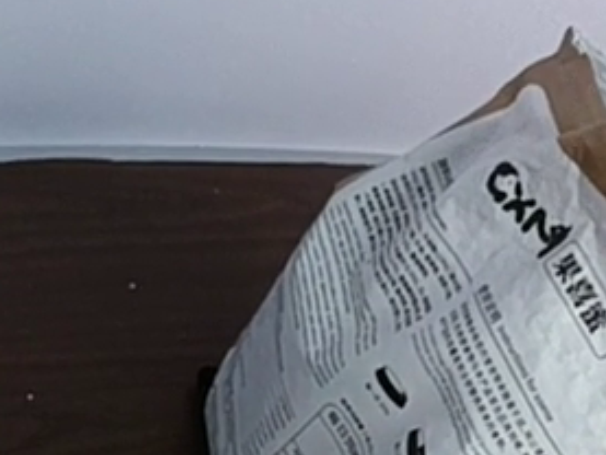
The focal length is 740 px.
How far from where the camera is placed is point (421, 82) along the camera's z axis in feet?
2.492

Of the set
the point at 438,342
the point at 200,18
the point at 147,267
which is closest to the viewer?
the point at 438,342

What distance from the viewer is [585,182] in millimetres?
246

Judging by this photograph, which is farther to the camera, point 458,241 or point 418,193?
point 418,193

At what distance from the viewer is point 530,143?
270mm

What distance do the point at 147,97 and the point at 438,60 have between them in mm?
306

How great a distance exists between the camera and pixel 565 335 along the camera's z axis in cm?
24.2

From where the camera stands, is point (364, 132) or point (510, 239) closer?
point (510, 239)

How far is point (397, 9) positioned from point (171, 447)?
44.5cm

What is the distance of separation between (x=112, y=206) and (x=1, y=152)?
0.351 ft

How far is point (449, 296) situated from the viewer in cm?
28.5

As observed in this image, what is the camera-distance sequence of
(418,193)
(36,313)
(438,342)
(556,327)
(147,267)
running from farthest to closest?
1. (147,267)
2. (36,313)
3. (418,193)
4. (438,342)
5. (556,327)

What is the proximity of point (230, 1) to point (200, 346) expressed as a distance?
28.0 centimetres

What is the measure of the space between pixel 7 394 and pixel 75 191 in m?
0.199

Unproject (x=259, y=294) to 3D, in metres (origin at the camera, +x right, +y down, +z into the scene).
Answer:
(-0.034, 0.051, 0.564)

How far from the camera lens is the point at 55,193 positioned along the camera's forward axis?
0.550 meters

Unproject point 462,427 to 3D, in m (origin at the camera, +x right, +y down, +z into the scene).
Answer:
(0.058, 0.070, 0.251)

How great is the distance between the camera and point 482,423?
247 mm

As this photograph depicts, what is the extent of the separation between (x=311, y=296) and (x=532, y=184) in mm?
121

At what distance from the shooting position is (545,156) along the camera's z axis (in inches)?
10.13

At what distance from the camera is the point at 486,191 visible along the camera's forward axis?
11.02 inches

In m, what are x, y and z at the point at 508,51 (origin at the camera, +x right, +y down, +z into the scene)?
(0.228, -0.196, 0.781)

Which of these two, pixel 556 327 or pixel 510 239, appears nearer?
pixel 556 327
